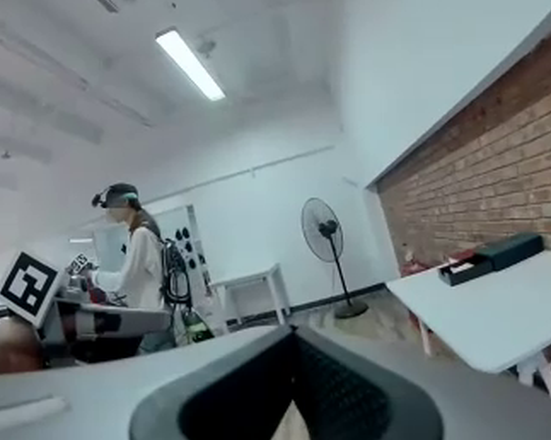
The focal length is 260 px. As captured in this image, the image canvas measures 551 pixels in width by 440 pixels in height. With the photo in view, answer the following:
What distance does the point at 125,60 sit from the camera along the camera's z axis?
2477 mm

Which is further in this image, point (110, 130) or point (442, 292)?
point (110, 130)

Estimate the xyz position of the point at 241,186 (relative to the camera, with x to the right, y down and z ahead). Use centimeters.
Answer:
(-49.8, -48.0, 371.1)

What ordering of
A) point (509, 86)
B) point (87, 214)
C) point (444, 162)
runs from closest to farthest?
point (509, 86) → point (444, 162) → point (87, 214)

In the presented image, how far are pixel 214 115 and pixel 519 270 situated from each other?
4.034 m

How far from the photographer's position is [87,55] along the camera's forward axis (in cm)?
219.0

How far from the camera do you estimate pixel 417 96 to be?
1.160 m

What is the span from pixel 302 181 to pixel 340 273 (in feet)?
4.461

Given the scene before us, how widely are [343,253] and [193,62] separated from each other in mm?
2884

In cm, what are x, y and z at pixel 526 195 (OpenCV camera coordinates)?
(97.0, -8.2, 73.8)

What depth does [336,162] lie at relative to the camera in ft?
11.289

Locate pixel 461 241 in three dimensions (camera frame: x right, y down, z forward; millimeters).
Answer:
(1149, 148, 1372)

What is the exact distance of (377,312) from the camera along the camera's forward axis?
262.1 centimetres

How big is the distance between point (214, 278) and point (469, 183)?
136.28 inches

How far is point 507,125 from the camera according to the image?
73.8cm

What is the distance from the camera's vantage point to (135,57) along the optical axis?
2.468 m

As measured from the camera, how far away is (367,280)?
334.5cm

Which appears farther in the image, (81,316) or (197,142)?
(197,142)

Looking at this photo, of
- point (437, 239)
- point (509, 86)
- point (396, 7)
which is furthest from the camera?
point (437, 239)

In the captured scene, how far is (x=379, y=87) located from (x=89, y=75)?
3.197m

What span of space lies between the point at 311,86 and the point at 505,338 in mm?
3827

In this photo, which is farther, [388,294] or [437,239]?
[388,294]

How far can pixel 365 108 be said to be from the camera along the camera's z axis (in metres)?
2.116
